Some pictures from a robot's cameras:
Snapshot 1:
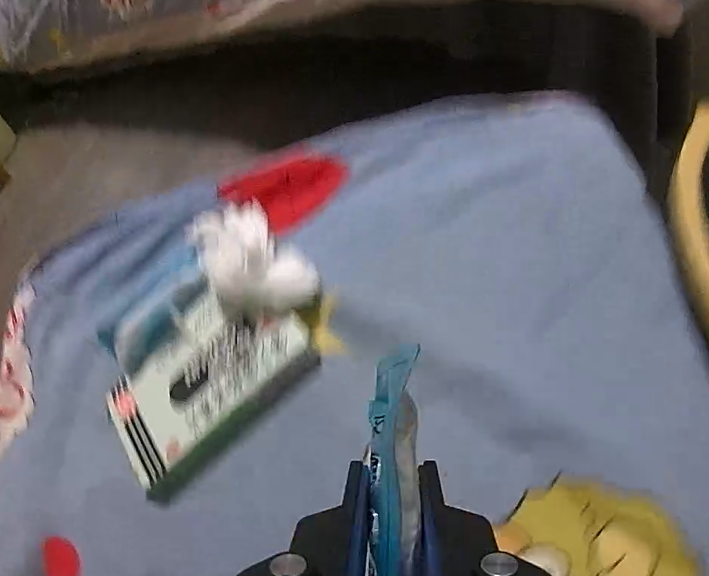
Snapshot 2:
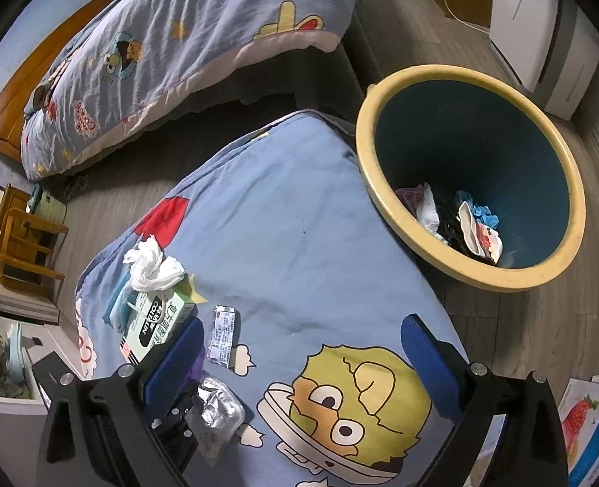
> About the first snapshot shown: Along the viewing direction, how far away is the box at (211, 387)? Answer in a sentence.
As far as I can tell, the box at (211, 387) is 23.9 centimeters from the camera.
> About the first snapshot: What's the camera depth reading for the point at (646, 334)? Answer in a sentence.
From the lens, the point at (646, 334) is about 20.0 centimeters away.
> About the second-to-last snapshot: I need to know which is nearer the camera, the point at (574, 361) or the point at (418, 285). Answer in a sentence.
Between the point at (574, 361) and the point at (418, 285), the lens is nearest to the point at (574, 361).
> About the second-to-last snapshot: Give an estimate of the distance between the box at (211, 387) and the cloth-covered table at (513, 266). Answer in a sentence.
A string stretched from the box at (211, 387) to the cloth-covered table at (513, 266) would measure 17.5 centimeters.
